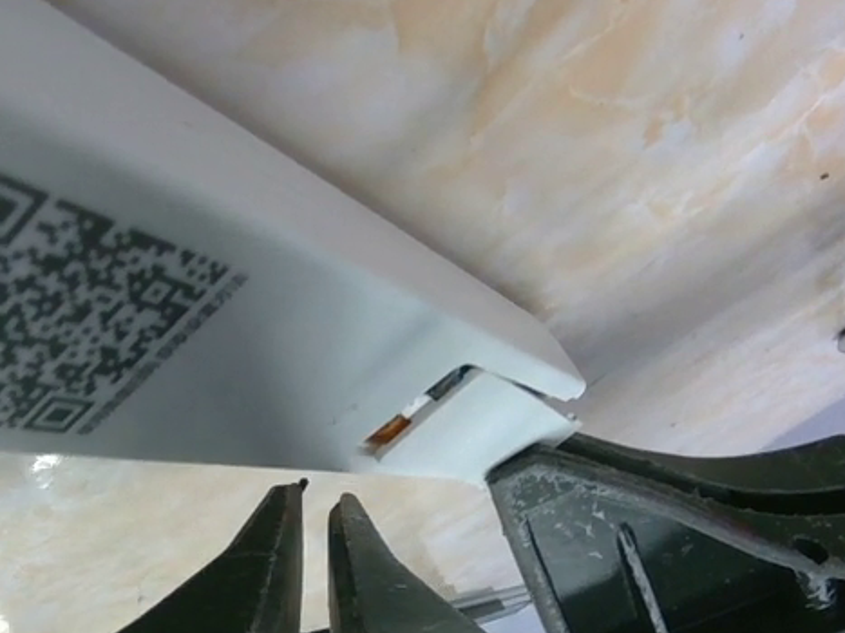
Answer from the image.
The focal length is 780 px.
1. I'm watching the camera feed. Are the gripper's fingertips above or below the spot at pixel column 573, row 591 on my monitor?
Above
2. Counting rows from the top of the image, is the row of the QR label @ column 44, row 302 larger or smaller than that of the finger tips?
Smaller
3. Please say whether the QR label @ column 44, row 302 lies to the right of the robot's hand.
No
